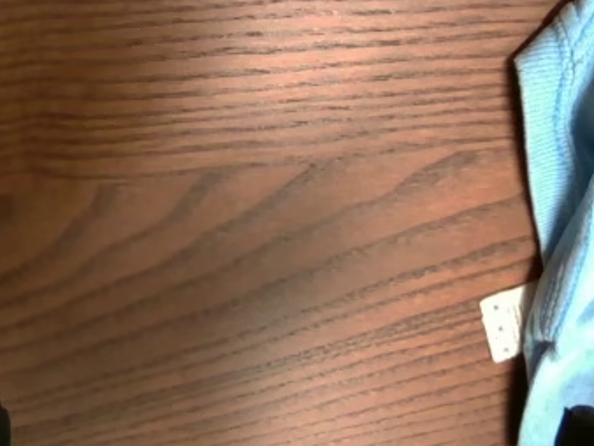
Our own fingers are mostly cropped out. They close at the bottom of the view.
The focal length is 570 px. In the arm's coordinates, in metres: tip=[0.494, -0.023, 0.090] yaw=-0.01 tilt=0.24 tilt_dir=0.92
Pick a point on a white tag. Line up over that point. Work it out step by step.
White tag: pixel (505, 308)
Spot straight below the gripper: (243, 252)
Gap right in the image ~ 0.094 m
Gap up in the image ~ -0.025 m
Image right, in the arm's axes = (cos(yaw), sin(yaw)) = (cos(-0.01), sin(-0.01)) = (1.000, -0.010)
Image up, in the arm's axes = (-sin(yaw), cos(yaw)) = (0.010, 1.000)
Move = gap right * image right + gap up * image up = 0.094 * (1.000, -0.010) + (-0.025) * (0.010, 1.000) = (0.094, -0.026) m
Target = tip + move = (0.494, -0.023) + (0.094, -0.026) = (0.588, -0.049) m
Distance to move = sqrt(0.094**2 + (-0.026)**2) = 0.098 m
Already lined up (within 0.02 m)? 0.098 >= 0.02, so no
